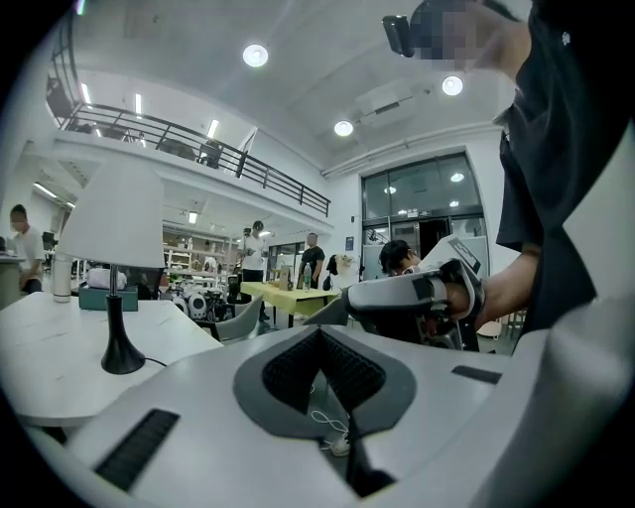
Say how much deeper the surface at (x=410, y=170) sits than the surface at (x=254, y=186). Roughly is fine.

Roughly 75 centimeters farther from the camera.

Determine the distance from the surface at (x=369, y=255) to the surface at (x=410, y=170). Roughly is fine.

Around 305 centimeters.

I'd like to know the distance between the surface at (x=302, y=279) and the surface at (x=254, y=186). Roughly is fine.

I get 267 centimeters.

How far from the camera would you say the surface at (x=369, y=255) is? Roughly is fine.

About 457 centimeters.

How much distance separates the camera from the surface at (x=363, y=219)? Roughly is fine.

483 centimeters.

